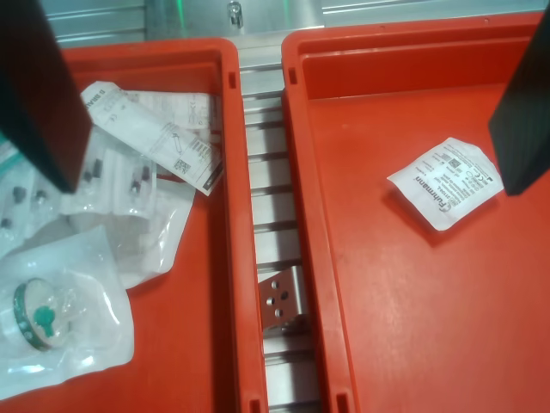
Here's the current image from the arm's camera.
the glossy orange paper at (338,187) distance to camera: glossy orange paper not found
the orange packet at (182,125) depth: not in frame
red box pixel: (405,301)
